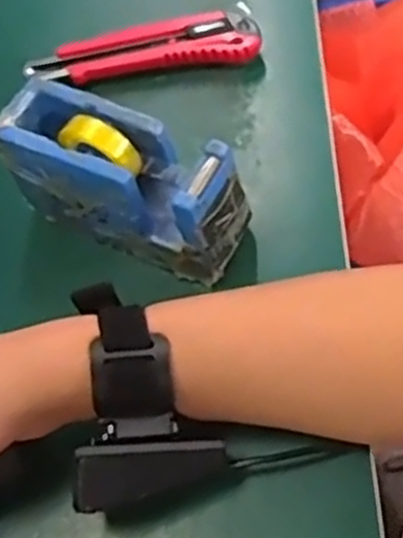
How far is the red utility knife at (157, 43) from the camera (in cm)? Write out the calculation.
Edge pixels: (27, 77), (258, 25)
Real span across the line of sight ≈ 16.1 cm
Span in pixels = √((258 - 27)² + (77 - 25)²) = 237 px
Focal length ≈ 790 px
Depth = focal length · real span / span in pixels = 790 · 16.1 / 237 = 53.7 cm
